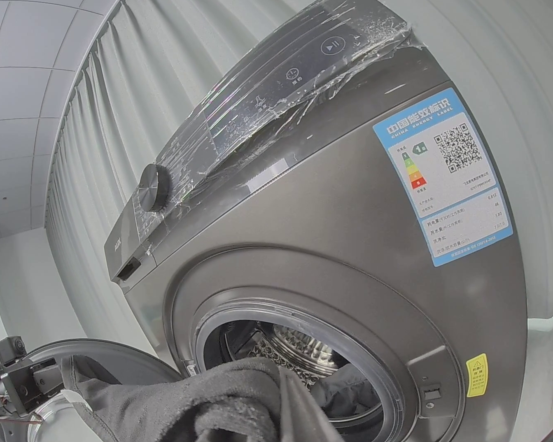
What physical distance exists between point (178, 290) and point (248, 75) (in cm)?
28.6

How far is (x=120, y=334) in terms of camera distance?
167.5 cm

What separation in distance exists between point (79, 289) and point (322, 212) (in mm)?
3453

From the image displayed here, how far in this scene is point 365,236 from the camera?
6.07 inches

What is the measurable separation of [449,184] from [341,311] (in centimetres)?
13.6

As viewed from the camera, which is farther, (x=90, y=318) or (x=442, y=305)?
(x=90, y=318)

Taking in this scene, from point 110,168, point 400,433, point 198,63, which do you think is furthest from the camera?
point 110,168

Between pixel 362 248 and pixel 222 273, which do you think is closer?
pixel 362 248

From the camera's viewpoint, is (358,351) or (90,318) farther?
(90,318)

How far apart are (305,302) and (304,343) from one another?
18.56 inches

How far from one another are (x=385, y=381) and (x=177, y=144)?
1.092ft

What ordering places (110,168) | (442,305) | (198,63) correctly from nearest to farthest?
(442,305) → (198,63) → (110,168)

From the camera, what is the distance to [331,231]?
0.542 feet

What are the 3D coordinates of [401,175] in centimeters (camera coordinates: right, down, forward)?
(8.5, -3.3, 13.7)

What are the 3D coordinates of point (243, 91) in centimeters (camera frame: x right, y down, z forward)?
(-2.8, -11.5, 17.7)

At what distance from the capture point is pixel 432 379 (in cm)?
14.3

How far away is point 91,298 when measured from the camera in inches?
75.60

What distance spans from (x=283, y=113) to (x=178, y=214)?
15.6 centimetres

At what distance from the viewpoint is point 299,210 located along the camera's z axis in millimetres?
174

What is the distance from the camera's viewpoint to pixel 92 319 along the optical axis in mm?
2080

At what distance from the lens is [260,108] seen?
0.166 meters

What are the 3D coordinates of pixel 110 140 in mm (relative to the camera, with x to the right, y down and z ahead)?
(-1113, -592, 1208)

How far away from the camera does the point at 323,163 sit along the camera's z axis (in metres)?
0.159
